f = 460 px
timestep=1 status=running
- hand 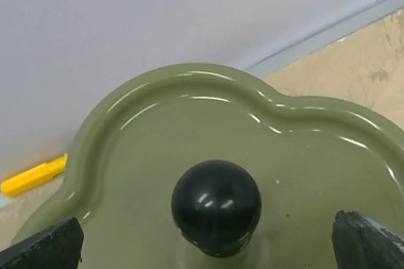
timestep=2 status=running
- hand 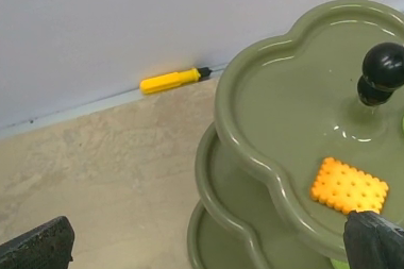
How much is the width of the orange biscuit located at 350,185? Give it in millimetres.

about 31 millimeters

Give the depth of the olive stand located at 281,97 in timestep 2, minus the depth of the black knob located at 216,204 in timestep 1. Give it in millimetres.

189 millimeters

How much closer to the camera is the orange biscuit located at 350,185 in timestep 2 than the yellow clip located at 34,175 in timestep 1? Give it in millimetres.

198 millimeters

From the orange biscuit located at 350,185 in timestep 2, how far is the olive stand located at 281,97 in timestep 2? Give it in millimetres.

about 82 millimeters

